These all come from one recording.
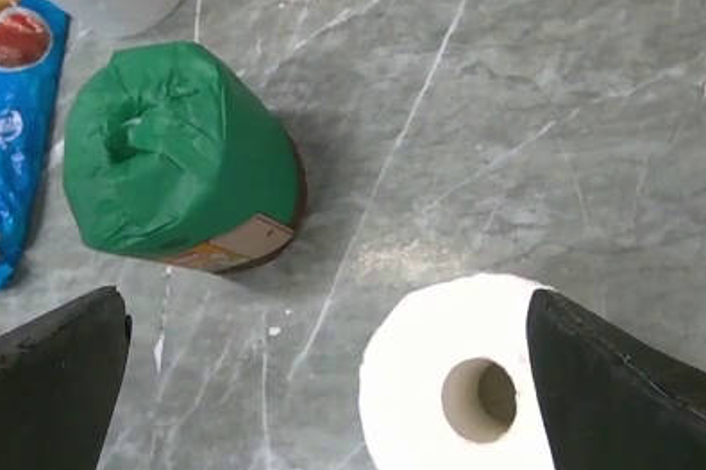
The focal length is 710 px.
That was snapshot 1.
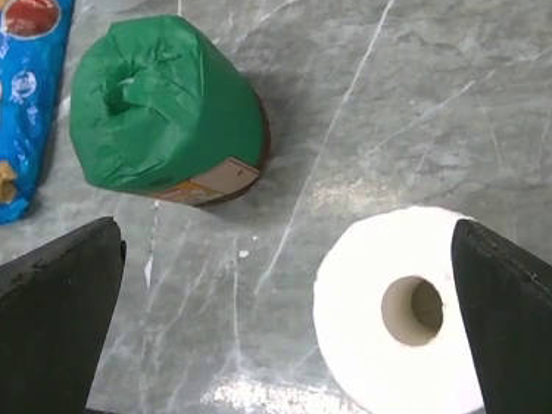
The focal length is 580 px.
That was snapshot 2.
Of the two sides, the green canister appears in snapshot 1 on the left.
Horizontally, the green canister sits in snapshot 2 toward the left.
